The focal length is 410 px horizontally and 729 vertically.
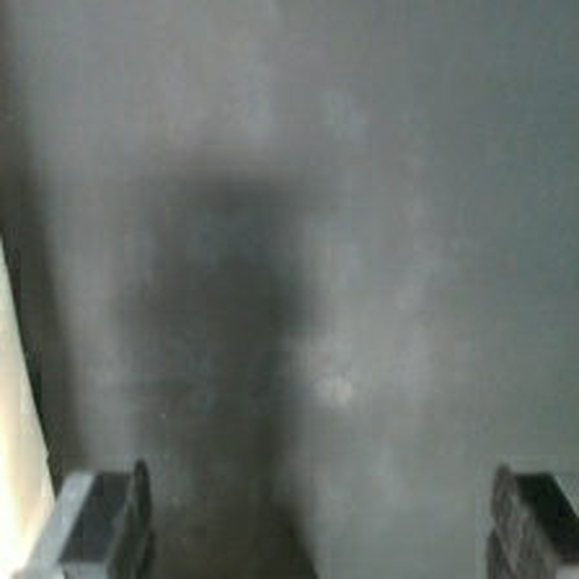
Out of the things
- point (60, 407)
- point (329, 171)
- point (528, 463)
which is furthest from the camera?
point (528, 463)

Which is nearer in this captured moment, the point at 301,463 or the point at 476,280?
the point at 476,280

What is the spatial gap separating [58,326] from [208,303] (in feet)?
0.18

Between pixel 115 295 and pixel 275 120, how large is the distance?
71mm

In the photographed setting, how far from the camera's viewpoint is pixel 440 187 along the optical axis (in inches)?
5.82

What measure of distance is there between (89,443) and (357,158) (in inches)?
5.04

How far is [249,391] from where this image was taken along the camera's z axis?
0.17 metres

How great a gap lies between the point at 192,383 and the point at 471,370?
0.12 meters

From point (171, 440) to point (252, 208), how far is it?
0.231 ft

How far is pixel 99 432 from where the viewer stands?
0.17 m

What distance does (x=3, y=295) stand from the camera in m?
0.14

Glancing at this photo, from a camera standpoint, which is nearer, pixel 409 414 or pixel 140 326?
pixel 140 326

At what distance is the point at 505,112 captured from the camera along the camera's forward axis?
5.56 inches

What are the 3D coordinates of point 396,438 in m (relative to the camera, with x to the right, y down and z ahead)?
(0.046, 0.038, 0.182)

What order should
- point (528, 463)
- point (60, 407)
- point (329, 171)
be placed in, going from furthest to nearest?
point (528, 463) → point (60, 407) → point (329, 171)

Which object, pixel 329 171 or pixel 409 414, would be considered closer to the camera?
pixel 329 171

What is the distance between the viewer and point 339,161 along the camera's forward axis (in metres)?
0.14

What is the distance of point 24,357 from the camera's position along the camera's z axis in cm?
15.7

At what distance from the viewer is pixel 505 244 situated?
156 mm

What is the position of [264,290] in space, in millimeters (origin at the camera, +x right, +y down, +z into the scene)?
(-11, 1, 156)

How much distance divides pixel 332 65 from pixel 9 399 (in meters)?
0.13

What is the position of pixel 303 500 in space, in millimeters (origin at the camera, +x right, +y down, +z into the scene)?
(5, 56, 190)

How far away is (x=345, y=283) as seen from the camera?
0.16m
